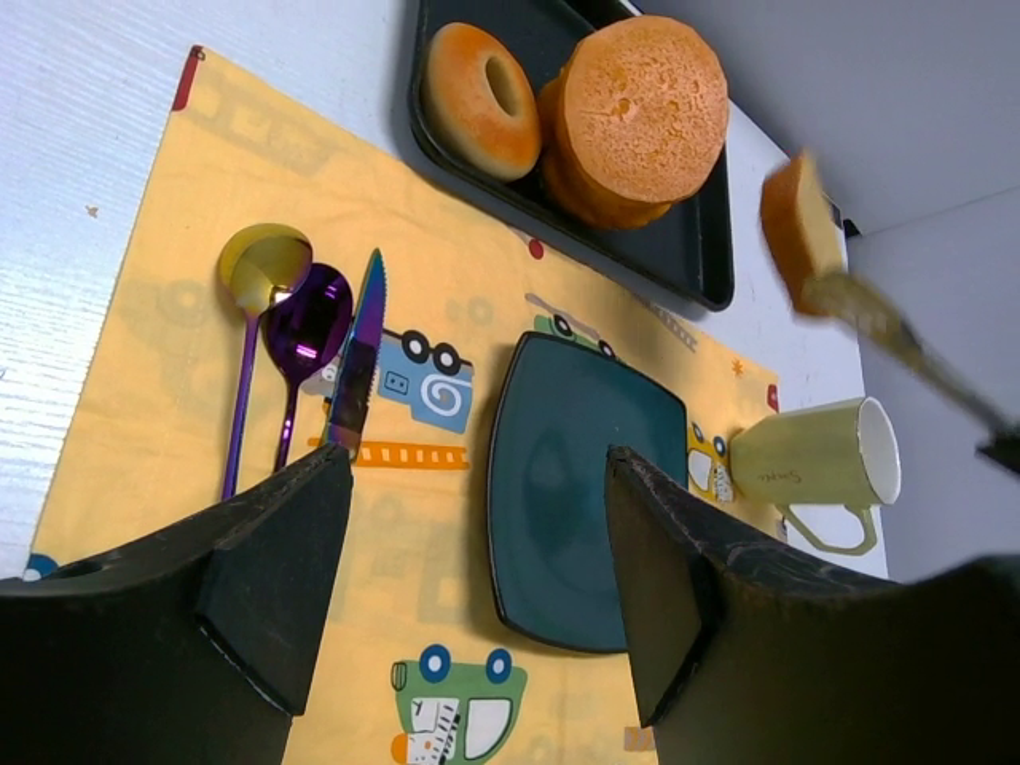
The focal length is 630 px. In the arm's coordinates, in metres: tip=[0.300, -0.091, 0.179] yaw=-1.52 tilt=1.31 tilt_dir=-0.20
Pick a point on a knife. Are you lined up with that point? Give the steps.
Knife: at (359, 359)
Spot straight below the gripper: (228, 517)
Error right in the image ~ 0.052 m
Error up in the image ~ 0.083 m
Image right, in the arm's axes = (cos(yaw), sin(yaw)) = (cos(-1.52), sin(-1.52)) = (0.051, -0.999)
Image up, in the arm's axes = (-sin(yaw), cos(yaw)) = (0.999, 0.051)
Move = error right * image right + error up * image up = 0.052 * (0.051, -0.999) + 0.083 * (0.999, 0.051) = (0.086, -0.048) m
New position = tip + move = (0.300, -0.091) + (0.086, -0.048) = (0.386, -0.139) m
Length of the move = sqrt(0.086**2 + (-0.048)**2) = 0.098 m
Lined up (within 0.02 m)? 0.098 >= 0.02, so no
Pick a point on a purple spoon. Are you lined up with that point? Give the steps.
Purple spoon: at (306, 319)
Spot straight below the gripper: (228, 517)
Error right in the image ~ 0.013 m
Error up in the image ~ 0.087 m
Image right, in the arm's axes = (cos(yaw), sin(yaw)) = (cos(-1.52), sin(-1.52)) = (0.051, -0.999)
Image up, in the arm's axes = (-sin(yaw), cos(yaw)) = (0.999, 0.051)
Move = error right * image right + error up * image up = 0.013 * (0.051, -0.999) + 0.087 * (0.999, 0.051) = (0.088, -0.009) m
New position = tip + move = (0.300, -0.091) + (0.088, -0.009) = (0.388, -0.100) m
Length of the move = sqrt(0.088**2 + (-0.009)**2) = 0.088 m
Lined up (within 0.02 m)? 0.088 >= 0.02, so no
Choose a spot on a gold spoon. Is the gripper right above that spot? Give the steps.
Gold spoon: at (263, 268)
Spot straight below the gripper: (228, 517)
Error right in the image ~ -0.008 m (measured parallel to the ground, though from here the point appears right of the landing spot)
Error up in the image ~ 0.107 m
Image right, in the arm's axes = (cos(yaw), sin(yaw)) = (cos(-1.52), sin(-1.52)) = (0.051, -0.999)
Image up, in the arm's axes = (-sin(yaw), cos(yaw)) = (0.999, 0.051)
Move = error right * image right + error up * image up = -0.008 * (0.051, -0.999) + 0.107 * (0.999, 0.051) = (0.106, 0.013) m
New position = tip + move = (0.300, -0.091) + (0.106, 0.013) = (0.406, -0.078) m
Length of the move = sqrt(0.106**2 + 0.013**2) = 0.107 m
Lined up (within 0.02 m)? 0.107 >= 0.02, so no
